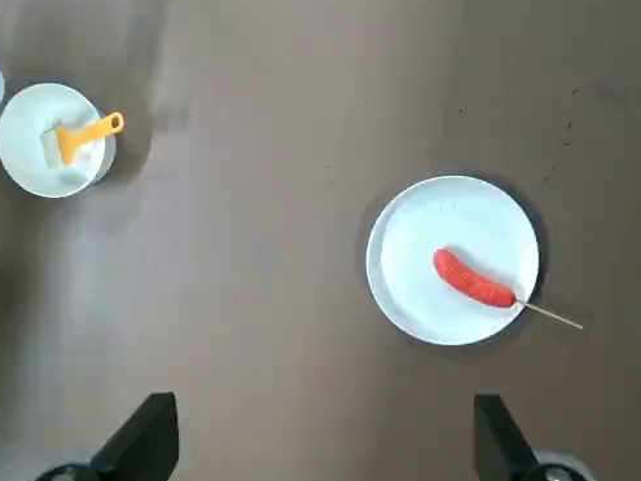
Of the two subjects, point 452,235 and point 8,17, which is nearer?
point 452,235

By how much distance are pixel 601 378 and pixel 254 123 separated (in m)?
0.48

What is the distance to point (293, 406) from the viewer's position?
58.7cm

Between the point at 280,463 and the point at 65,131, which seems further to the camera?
the point at 280,463

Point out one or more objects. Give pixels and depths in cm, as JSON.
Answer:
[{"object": "plate", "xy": [413, 254], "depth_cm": 54.6}, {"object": "sausage", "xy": [472, 281], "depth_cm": 51.8}]

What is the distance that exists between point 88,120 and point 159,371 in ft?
0.96

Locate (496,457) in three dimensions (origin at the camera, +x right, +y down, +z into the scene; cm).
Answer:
(4.0, 4.9, 11.1)

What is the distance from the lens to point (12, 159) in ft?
1.81

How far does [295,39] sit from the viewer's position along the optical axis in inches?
21.14

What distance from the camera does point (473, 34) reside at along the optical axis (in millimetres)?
514

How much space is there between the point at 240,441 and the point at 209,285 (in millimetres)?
188

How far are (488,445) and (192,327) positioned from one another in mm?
509

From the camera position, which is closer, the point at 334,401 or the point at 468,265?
the point at 468,265

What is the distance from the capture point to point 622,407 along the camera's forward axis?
541 mm

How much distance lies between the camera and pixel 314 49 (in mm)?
536

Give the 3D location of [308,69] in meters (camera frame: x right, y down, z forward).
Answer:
(-0.012, -0.186, 0.539)

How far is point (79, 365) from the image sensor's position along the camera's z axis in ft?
2.01

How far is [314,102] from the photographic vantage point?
1.782 ft
